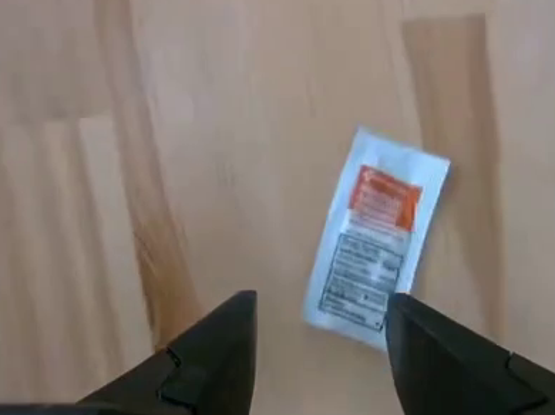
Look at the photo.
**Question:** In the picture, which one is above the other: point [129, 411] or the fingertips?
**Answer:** The fingertips

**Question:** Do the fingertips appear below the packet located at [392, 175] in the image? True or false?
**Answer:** True

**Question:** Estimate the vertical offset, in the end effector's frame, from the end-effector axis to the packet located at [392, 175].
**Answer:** Up: 2.5 centimetres

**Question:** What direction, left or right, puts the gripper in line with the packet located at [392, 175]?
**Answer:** Right

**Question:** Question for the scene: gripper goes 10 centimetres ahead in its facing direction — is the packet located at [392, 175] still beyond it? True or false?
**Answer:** False

